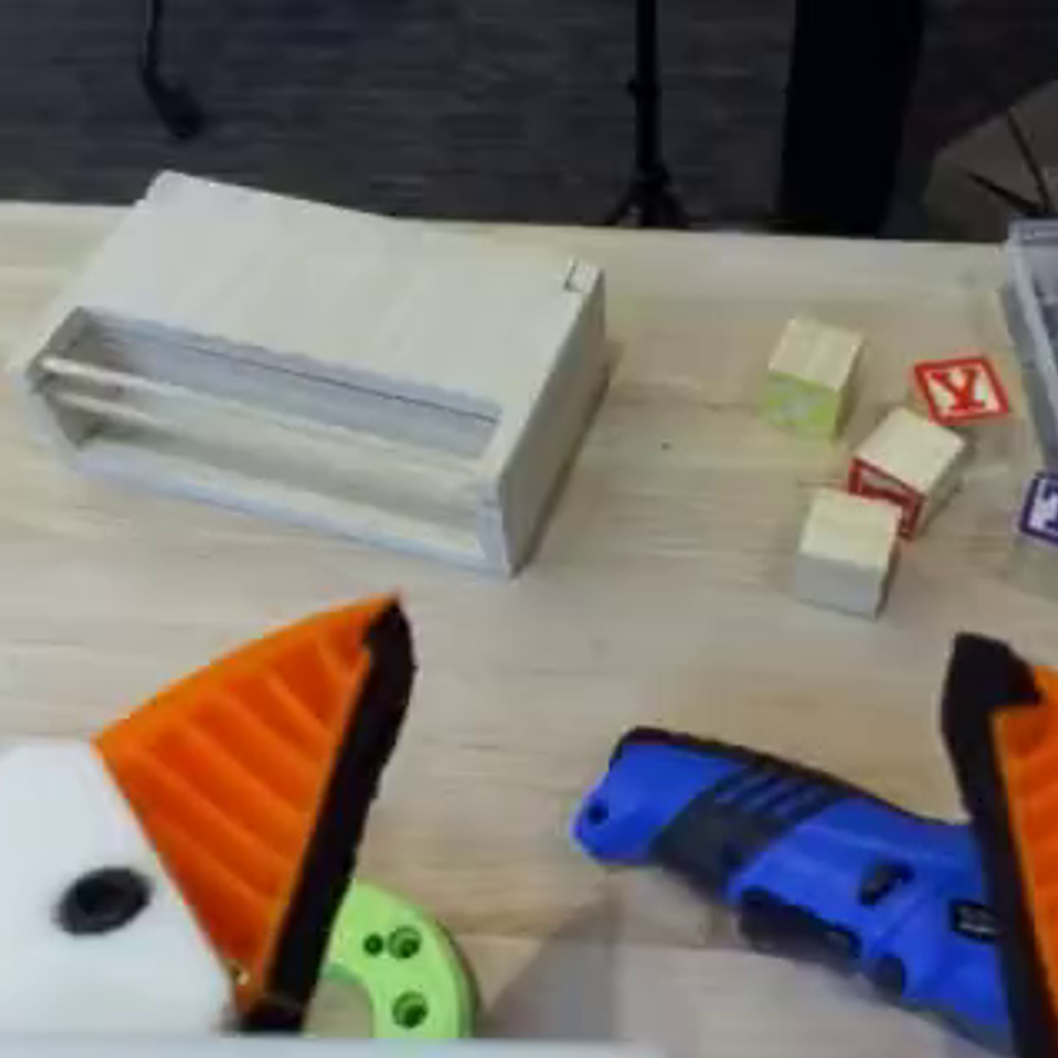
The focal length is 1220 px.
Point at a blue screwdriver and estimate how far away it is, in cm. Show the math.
Position in the image: (786, 873)
Edges: (783, 953), (857, 789)
Size in the image = sqrt((857 - 783)**2 + (953 - 789)**2) = 180 px
True size ~ 5.4 cm
Depth = focal length * true size / size in the image = 1220 * 5.4 / 180 = 36.6 cm
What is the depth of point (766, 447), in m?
0.470
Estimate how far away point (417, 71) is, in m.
2.067
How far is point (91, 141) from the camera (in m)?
1.966
